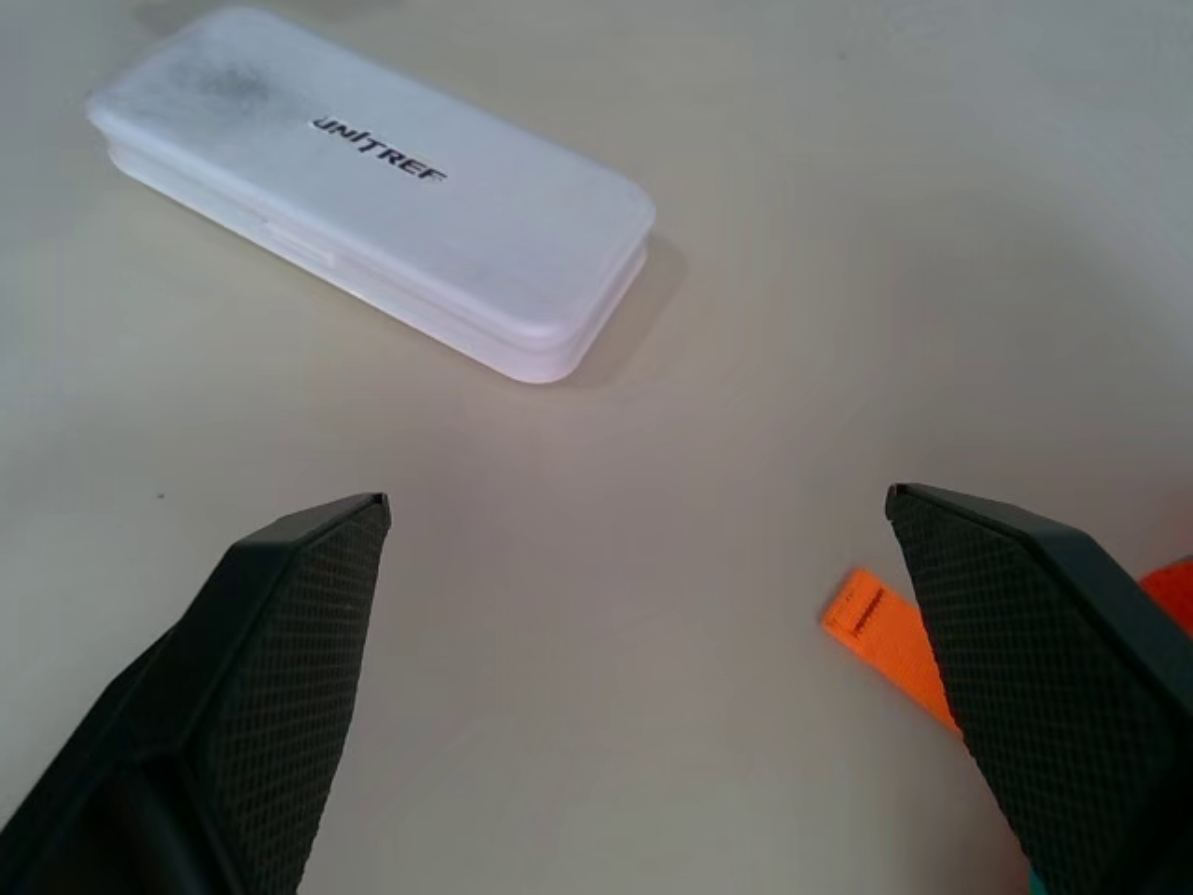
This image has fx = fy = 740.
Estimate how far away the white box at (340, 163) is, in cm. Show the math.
True span: about 17.3 cm
Endpoints: (138, 62), (616, 301)
Apparent span = sqrt((616 - 138)^2 + (301 - 62)^2) = 534 px
Depth = focal length * true span / apparent span = 740 * 17.3 / 534 = 24.0 cm
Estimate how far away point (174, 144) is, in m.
0.224
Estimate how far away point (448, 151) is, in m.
0.239
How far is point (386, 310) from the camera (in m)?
0.232
